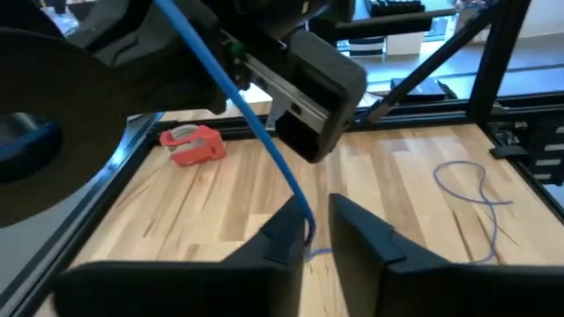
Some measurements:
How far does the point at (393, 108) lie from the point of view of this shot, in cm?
64 cm
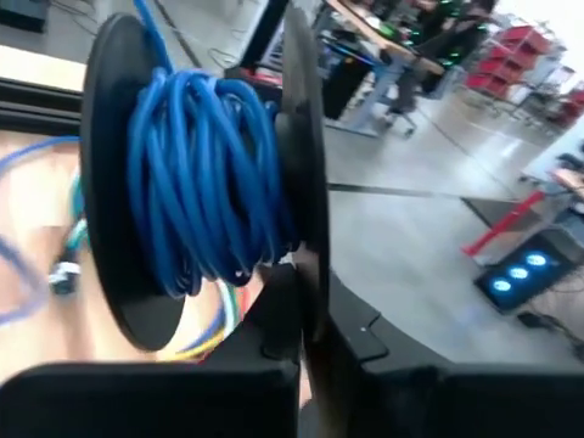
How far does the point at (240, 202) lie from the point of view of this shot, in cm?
9 cm
